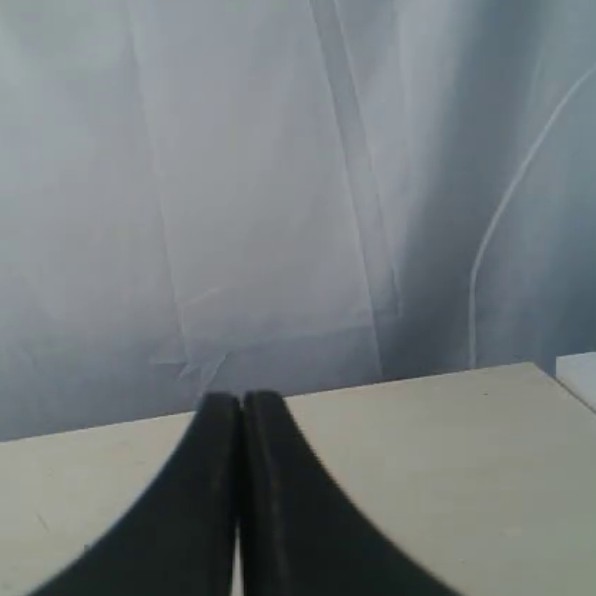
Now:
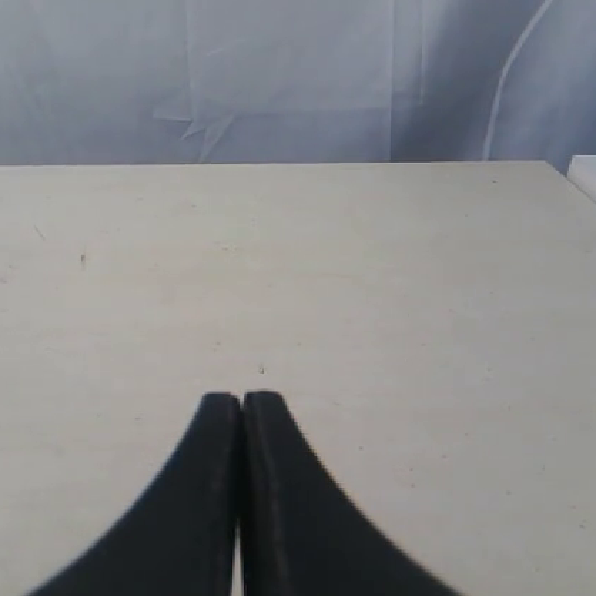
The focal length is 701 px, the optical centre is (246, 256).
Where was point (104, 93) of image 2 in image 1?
[100, 348]
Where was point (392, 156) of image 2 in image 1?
[383, 372]
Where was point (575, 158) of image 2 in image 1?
[559, 359]
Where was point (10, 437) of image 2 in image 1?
out of view
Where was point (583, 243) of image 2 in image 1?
[584, 456]
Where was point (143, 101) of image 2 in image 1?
[137, 351]
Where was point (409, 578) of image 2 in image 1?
on the gripper
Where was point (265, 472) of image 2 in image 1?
on the gripper
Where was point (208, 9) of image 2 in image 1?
[190, 261]
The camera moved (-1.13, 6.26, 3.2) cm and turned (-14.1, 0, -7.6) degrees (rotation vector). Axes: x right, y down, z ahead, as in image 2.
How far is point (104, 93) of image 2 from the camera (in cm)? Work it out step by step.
Match in image 1: (100, 348)
Lens distortion: small
Corrected for the turn = (100, 348) rotated by (14.1, 0, 7.6) degrees = (100, 155)
Disparity in y = 155 - 93 = 62 px
Pixels from centre = 155 - 256 = -101 px
Depth = (focal length * move down - pixels from centre * move ahead) / disparity = (701 * 6.26 - (-101) * 3.2) / 62 = (4388.26 - (-323.2)) / 62 = 4711.46 / 62 = 76.0 cm
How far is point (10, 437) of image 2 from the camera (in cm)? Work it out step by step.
Match in image 1: out of view, so can't triangulate
Estimated depth ≈ 36.9 cm
